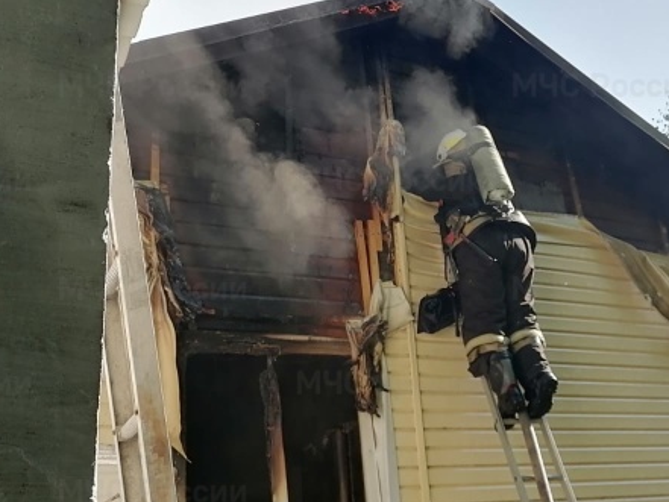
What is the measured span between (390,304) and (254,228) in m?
1.03

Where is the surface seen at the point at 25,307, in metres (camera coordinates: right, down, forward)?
(-0.49, 0.09, 1.36)

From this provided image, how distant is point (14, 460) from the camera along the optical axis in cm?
127

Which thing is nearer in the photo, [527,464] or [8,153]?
[8,153]

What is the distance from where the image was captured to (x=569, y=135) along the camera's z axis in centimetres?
733

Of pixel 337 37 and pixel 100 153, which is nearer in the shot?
pixel 100 153

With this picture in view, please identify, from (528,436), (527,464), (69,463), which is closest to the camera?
(69,463)

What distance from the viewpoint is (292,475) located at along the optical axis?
18.1 feet

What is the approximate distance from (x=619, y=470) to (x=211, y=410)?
321 centimetres

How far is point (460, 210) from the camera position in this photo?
17.0ft

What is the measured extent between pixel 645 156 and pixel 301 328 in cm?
413

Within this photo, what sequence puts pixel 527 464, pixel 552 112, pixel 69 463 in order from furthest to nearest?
pixel 552 112 > pixel 527 464 > pixel 69 463

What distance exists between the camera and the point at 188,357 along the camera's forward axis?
4.98 meters

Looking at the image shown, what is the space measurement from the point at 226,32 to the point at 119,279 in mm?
3272

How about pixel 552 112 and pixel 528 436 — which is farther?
pixel 552 112

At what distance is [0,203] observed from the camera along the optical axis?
1400 millimetres

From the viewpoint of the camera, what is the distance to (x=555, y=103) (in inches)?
286

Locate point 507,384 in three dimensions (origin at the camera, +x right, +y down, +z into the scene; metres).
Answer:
(1.00, 0.77, 4.56)

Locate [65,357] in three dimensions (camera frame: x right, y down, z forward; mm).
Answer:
(-427, 172, 1353)

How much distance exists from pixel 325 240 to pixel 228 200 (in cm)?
69

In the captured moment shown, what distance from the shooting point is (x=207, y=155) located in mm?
5266

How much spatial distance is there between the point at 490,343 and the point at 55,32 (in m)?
3.59

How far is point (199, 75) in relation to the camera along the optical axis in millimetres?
5429
